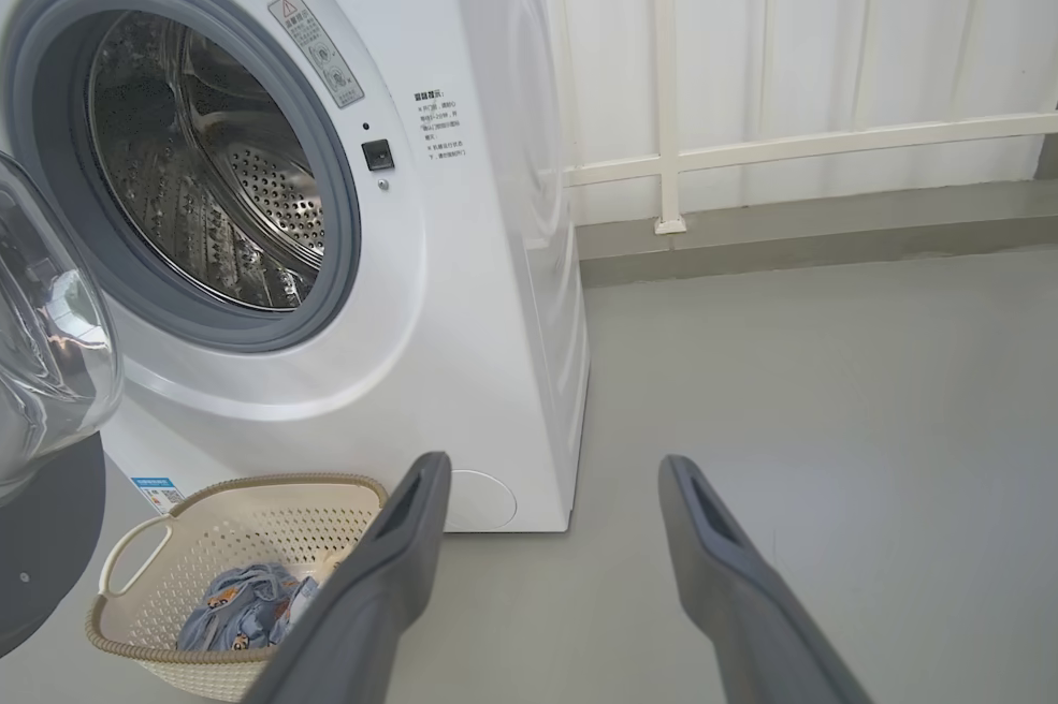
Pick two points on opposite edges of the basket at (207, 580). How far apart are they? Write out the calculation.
True span ≈ 22.9 cm
Edge pixels: (144, 666), (288, 474)
Apparent span = sqrt((288 - 144)^2 + (666 - 474)^2) = 240 px
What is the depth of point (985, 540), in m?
0.528
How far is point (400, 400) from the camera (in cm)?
52.7
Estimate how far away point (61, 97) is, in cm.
44.4
